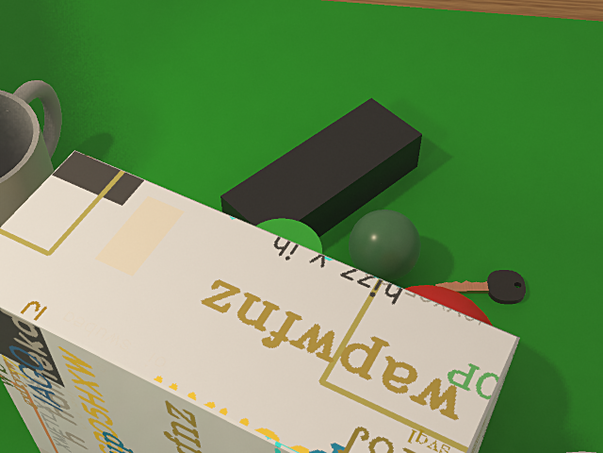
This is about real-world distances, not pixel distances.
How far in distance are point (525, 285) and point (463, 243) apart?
0.145ft

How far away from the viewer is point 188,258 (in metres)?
0.261

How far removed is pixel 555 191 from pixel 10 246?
0.364m

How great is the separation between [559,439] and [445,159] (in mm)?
193

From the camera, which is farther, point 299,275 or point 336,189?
point 336,189

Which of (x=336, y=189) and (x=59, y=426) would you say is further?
(x=336, y=189)

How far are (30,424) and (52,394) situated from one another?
4.8 cm

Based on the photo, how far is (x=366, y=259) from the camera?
46.6 cm

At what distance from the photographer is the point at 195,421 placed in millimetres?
240

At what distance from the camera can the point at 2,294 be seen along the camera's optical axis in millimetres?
253

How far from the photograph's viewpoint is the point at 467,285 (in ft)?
1.590

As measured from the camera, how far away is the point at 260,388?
23.3 cm

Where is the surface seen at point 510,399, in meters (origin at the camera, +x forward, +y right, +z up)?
(0.444, 0.106, -0.088)

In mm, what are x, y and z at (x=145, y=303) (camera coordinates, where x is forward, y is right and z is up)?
(251, -45, -22)

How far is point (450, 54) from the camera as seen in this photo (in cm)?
61.4

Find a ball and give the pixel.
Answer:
(384, 244)

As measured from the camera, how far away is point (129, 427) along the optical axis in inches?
10.69

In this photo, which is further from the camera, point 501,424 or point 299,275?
point 501,424
